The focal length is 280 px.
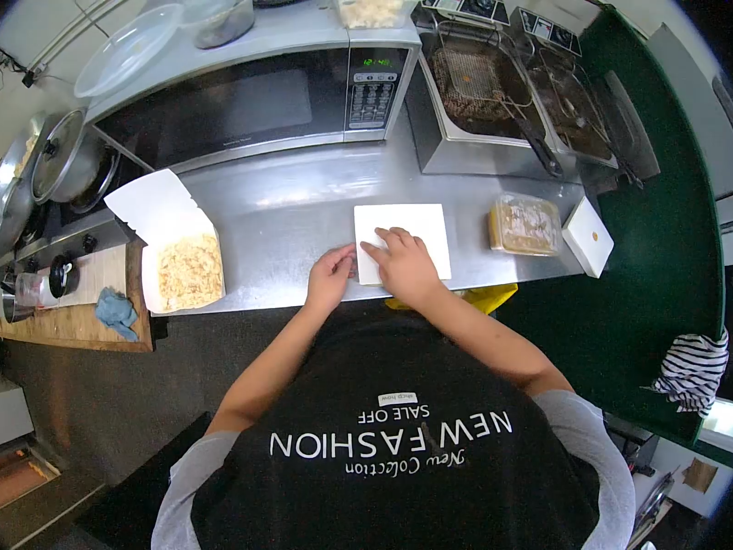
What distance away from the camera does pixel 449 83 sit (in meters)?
0.492

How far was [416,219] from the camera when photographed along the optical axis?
1.660 feet

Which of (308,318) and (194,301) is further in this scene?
(194,301)

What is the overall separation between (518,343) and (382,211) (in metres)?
0.321

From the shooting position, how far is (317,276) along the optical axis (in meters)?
0.444

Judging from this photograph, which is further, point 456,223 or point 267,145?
point 456,223

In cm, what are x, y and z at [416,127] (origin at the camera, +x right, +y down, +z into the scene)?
(11.6, -32.9, 56.5)

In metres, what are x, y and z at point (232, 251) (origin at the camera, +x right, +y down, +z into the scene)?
(-0.266, -0.049, 0.517)

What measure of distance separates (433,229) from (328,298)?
9.10 inches

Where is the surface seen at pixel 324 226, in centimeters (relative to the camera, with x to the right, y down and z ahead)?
(-8.0, -9.3, 53.6)

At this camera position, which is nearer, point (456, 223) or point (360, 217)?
point (360, 217)

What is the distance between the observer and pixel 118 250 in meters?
0.525

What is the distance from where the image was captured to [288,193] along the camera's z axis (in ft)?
1.779

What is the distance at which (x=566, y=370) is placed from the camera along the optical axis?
1.705ft

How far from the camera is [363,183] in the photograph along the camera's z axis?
56.0 cm

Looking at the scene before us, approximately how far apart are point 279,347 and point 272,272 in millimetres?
178

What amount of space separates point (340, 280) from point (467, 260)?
0.277m

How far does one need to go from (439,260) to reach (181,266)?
19.51 inches

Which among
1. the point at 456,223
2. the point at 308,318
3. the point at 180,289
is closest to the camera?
the point at 308,318

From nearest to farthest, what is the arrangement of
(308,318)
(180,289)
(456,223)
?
1. (308,318)
2. (180,289)
3. (456,223)

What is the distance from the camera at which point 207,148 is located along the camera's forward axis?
47.7cm

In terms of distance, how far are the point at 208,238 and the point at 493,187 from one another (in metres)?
0.629

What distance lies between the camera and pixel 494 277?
0.555 m
